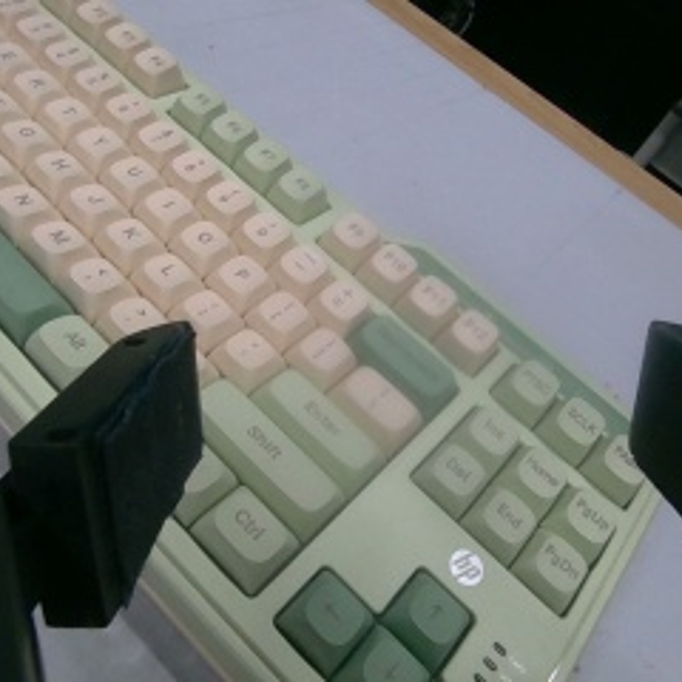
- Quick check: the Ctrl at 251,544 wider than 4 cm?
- no
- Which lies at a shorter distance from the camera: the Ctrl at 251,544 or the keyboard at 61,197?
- The Ctrl, it seems.
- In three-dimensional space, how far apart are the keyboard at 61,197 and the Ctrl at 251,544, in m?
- My estimate is 0.132 m.
